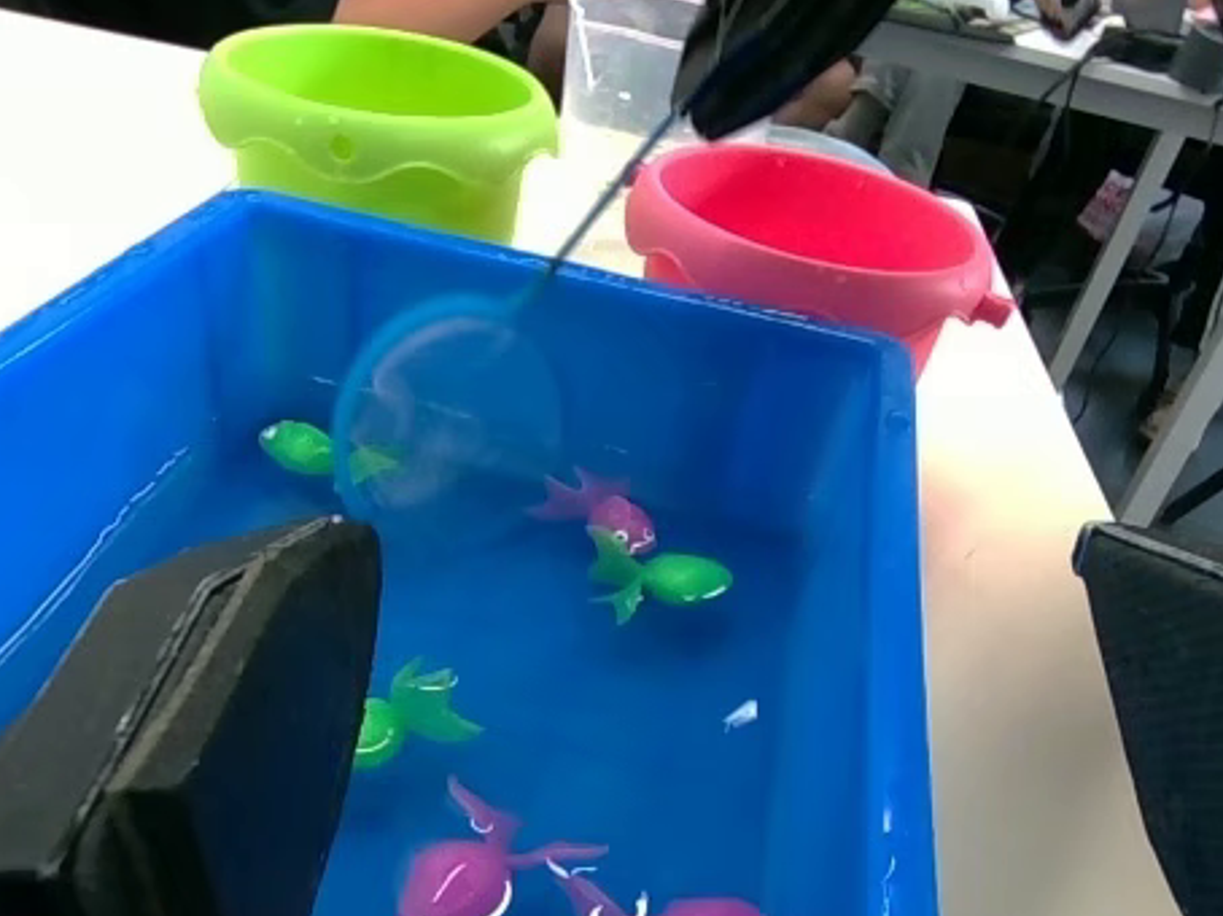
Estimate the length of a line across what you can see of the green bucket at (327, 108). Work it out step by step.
Real size ≈ 10.7 cm
Edges: (199, 80), (533, 155)
Size in the image = √((533 − 199)² + (155 − 80)²) = 342 px
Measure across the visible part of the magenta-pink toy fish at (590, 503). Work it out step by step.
Real size ≈ 3.2 cm
Edges: (549, 488), (652, 527)
Size in the image = √((652 − 549)² + (527 − 488)²) = 110 px
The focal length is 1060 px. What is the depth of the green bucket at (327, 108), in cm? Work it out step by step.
Distance from the camera = focal length × real size ÷ size in the image = 1060 × 10.7 ÷ 342 = 33.2 cm
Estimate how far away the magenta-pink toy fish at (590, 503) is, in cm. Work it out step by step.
Distance from the camera = focal length × real size ÷ size in the image = 1060 × 3.2 ÷ 110 = 30.8 cm
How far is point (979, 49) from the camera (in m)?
1.042
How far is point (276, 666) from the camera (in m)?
0.070
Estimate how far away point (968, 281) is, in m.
0.301
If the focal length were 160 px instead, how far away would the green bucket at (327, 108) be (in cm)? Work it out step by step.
Distance from the camera = focal length × real size ÷ size in the image = 160 × 10.7 ÷ 342 = 5.0 cm
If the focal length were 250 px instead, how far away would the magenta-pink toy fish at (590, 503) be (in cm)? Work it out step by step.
Distance from the camera = focal length × real size ÷ size in the image = 250 × 3.2 ÷ 110 = 7.3 cm
